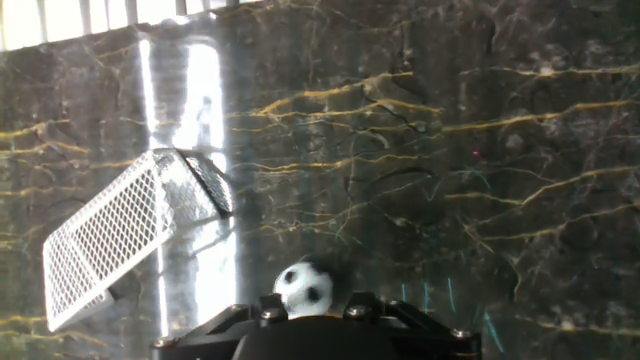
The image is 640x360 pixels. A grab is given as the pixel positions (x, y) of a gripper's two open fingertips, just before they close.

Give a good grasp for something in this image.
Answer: [[104, 174], [169, 277]]

